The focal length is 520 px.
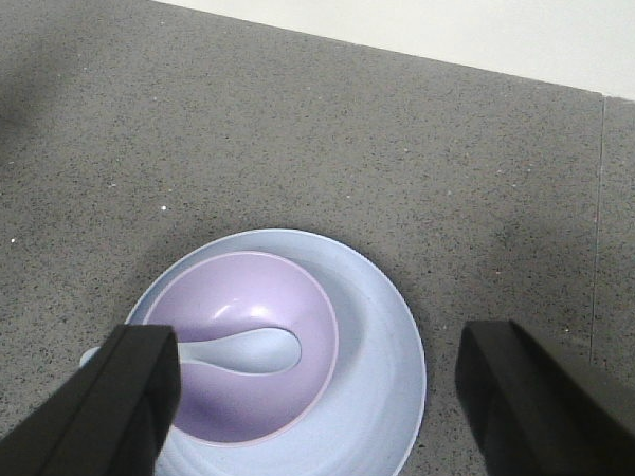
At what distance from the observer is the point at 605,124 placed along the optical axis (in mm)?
538

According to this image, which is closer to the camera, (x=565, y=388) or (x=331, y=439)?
(x=565, y=388)

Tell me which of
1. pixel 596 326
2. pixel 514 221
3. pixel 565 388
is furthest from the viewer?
pixel 514 221

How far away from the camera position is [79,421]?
0.265 ft

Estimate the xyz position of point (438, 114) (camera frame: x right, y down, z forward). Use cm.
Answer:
(12.6, -12.8, 54.4)

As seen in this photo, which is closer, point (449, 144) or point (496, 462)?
point (496, 462)

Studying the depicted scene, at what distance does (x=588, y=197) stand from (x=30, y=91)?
0.58 m

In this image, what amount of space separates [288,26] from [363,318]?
38.1 centimetres

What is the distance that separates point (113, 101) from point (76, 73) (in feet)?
0.22

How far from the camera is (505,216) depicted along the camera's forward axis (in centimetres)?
47.8

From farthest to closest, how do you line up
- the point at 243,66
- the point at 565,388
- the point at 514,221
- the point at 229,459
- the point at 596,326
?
the point at 243,66 > the point at 514,221 > the point at 596,326 > the point at 229,459 > the point at 565,388

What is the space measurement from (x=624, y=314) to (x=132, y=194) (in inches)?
17.18

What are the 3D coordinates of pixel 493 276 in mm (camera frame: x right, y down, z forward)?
(148, 32, 445)

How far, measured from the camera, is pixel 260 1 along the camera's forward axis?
604 mm

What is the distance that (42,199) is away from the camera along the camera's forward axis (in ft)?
1.61

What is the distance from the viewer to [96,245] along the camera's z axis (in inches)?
18.19

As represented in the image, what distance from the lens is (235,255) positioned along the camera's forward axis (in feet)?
1.27

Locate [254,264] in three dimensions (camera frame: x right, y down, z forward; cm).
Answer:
(-4.6, 2.0, 39.1)

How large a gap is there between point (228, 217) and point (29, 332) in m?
0.18

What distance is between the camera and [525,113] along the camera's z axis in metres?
0.54

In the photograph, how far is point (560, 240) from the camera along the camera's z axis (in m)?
0.47

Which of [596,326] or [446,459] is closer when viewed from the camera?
[446,459]

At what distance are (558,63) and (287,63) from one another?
0.29 metres
